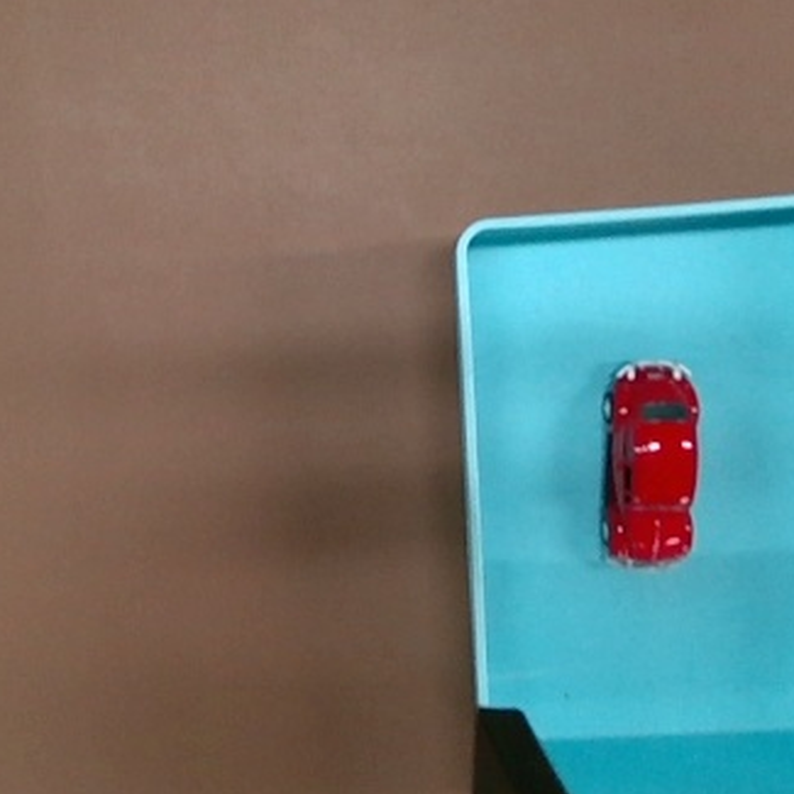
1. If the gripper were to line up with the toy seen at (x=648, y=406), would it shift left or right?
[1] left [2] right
2
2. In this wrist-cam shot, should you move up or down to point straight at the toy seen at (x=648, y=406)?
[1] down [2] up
2
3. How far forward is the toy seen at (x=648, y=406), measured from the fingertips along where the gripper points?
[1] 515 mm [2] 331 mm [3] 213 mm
2
